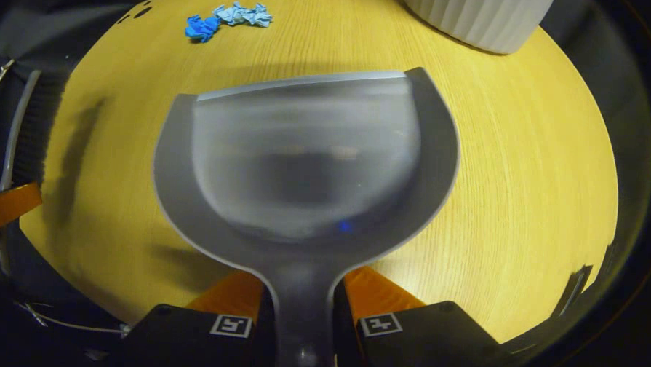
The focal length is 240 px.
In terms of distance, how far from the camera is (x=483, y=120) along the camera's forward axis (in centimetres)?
16.8

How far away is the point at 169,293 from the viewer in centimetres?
13.8

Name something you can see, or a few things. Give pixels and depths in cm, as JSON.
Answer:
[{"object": "dustpan", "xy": [306, 160], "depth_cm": 16.2}]

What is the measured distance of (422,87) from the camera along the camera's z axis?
0.155 meters

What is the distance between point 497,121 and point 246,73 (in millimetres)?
247

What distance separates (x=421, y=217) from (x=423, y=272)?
5.2cm

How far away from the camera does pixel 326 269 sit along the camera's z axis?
116mm

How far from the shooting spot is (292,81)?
16.0 cm

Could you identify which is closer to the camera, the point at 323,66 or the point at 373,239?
the point at 373,239

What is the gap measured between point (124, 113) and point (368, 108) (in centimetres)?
26.7

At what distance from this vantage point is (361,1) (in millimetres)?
220

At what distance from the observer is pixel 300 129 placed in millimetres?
166

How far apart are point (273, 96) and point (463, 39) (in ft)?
0.770

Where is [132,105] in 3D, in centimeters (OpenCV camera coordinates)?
(-22.1, -9.5, 18.5)

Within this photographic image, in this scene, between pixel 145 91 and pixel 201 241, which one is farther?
pixel 145 91

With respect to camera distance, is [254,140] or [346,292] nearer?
[346,292]

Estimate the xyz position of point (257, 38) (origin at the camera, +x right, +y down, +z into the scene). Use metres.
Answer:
(-0.072, -0.180, 0.201)

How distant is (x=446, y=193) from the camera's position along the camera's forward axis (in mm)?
121
